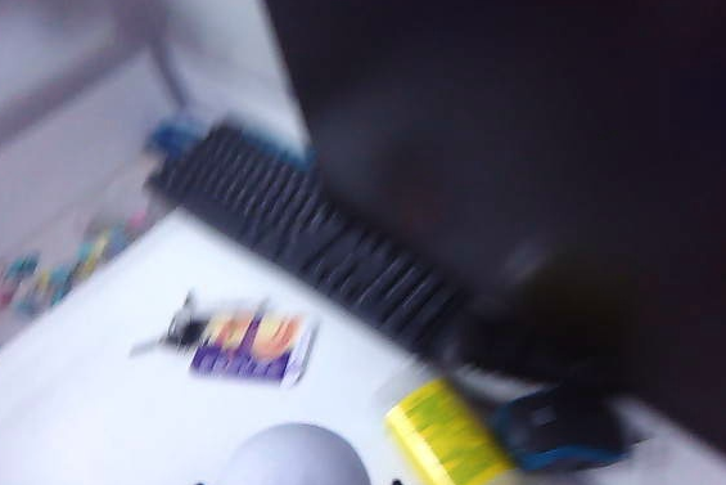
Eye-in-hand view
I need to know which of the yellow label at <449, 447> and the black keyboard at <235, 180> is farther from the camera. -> The black keyboard sits farther back.
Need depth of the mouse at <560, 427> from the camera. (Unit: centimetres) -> About 41.5 centimetres from the camera.
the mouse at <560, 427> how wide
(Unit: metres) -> Around 0.060 metres across.
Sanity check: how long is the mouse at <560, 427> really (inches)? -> Approximately 3.4 inches.
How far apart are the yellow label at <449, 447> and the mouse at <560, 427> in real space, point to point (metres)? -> That's roughly 0.081 metres.
